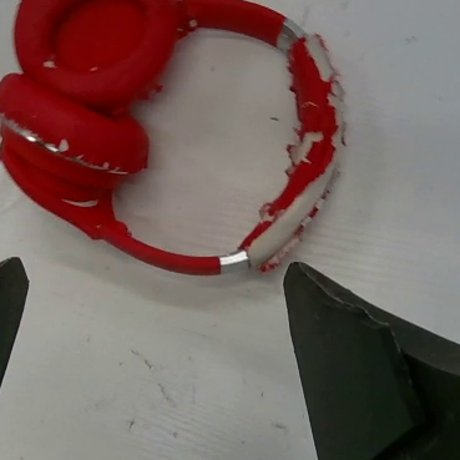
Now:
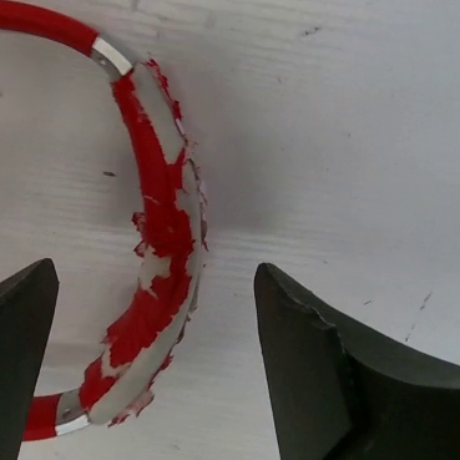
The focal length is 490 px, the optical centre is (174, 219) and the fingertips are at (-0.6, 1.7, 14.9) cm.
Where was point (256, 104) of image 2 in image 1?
[374, 79]
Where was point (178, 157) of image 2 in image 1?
[329, 78]
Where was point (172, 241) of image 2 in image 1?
[323, 122]
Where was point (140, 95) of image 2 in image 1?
[308, 45]
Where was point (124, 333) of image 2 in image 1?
[280, 196]
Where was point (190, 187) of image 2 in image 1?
[337, 95]
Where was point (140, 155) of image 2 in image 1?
[302, 81]
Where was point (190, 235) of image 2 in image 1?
[335, 121]
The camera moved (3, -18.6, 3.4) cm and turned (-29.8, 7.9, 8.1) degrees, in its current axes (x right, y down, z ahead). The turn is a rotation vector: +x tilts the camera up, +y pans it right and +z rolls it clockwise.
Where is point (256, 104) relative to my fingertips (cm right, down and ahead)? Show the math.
Same point in image 1: (374, 79)
Lens distortion: small
Corrected for the turn = (374, 79) rotated by (29.8, -7.9, -8.1) degrees = (307, -300)
Shift in y = -300 - 104 = -404 px
Pixels from centre = -300 - 219 = -519 px
Depth = (focal length × move down - pixels from centre × move ahead) / shift = (490 × (-18.6) - (-519) × 3.4) / (-404) = (-9114 - (-1764.6)) / (-404) = -7349.4 / (-404) = 18.2 cm
Right of the camera = (x - centre x) × depth / focal length = (256 - 174) × 18.2 / 490 = 3.0 cm
Down from the camera = (y - centre y) × depth / focal length = (104 - 219) × 18.2 / 490 = -4.3 cm
From the fingertips = (right, down, depth) - fingertips = (3.0, -4.3, 18.2) - (-0.6, 1.7, 14.9) = (3.6, -6.0, 3.3) cm
Would closing now pinch that exact spot? no
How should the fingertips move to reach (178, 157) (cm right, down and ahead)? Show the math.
Same point in image 1: (329, 78)
Lens distortion: small
Corrected for the turn = (329, 78) rotated by (29.8, -7.9, -8.1) degrees = (250, -298)
Shift in y = -298 - 157 = -455 px
Pixels from centre = -298 - 219 = -517 px
Depth = (focal length × move down - pixels from centre × move ahead) / shift = (490 × (-18.6) - (-517) × 3.4) / (-455) = (-9114 - (-1757.8)) / (-455) = -7356.2 / (-455) = 16.2 cm
Right of the camera = (x - centre x) × depth / focal length = (178 - 174) × 16.2 / 490 = 0.1 cm
Down from the camera = (y - centre y) × depth / focal length = (157 - 219) × 16.2 / 490 = -2.0 cm
From the fingertips = (right, down, depth) - fingertips = (0.1, -2.0, 16.2) - (-0.6, 1.7, 14.9) = (0.7, -3.7, 1.3) cm
Would closing now pinch that exact spot? no
